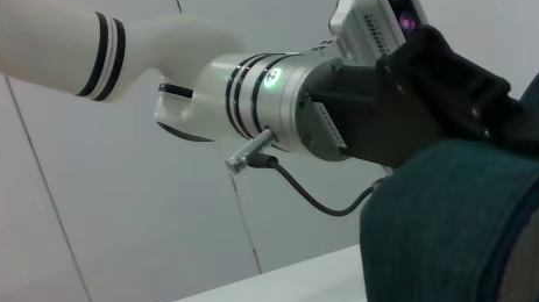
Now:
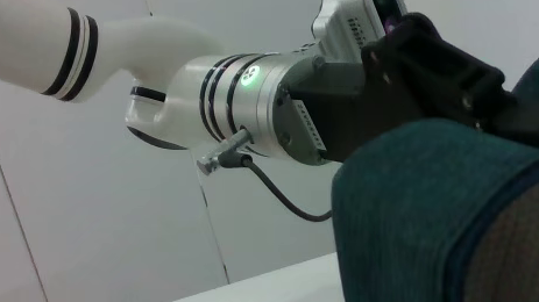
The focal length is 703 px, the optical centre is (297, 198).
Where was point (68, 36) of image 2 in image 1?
[97, 41]
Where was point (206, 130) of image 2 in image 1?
[232, 126]
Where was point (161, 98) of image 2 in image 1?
[188, 94]
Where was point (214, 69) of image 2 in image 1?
[239, 68]
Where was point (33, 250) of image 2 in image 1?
[69, 237]
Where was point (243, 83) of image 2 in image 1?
[267, 84]
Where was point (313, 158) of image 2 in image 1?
[335, 155]
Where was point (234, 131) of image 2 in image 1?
[259, 130]
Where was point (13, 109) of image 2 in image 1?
[47, 100]
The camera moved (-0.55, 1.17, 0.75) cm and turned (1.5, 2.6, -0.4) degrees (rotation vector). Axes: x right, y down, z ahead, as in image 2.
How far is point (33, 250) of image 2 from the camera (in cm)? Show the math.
Match in image 1: (69, 237)
Lens distortion: small
Without the rotation = (69, 237) rotated by (-1.5, -2.6, 0.4) degrees = (32, 255)
Shift in y = 255 − 250 = 5 px, too small to triangulate
Depth by eye ≈ 138.7 cm
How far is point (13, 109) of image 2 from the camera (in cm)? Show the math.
Match in image 1: (47, 100)
Lens distortion: small
Without the rotation = (47, 100) rotated by (-1.5, -2.6, 0.4) degrees = (12, 115)
Shift in y = 115 − 109 = 6 px, too small to triangulate
Depth by eye ≈ 133.1 cm
